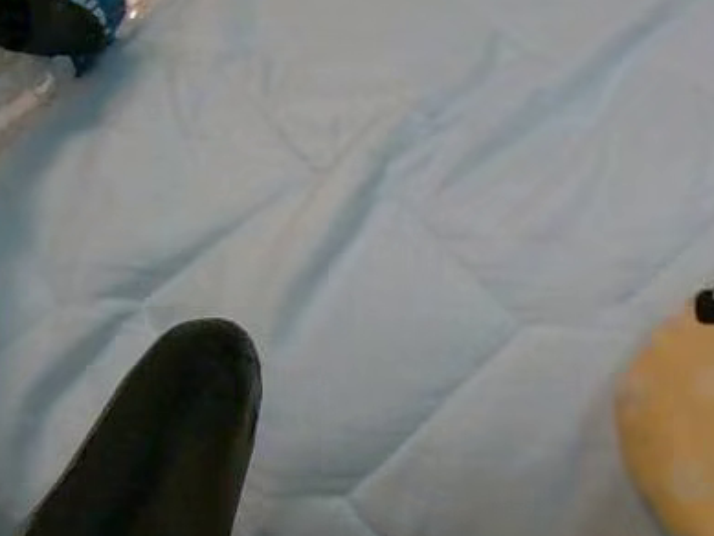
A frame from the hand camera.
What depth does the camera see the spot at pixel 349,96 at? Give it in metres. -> 0.333 m
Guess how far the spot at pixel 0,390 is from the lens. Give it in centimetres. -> 30.7 cm
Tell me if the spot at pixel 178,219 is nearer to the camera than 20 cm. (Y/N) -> N
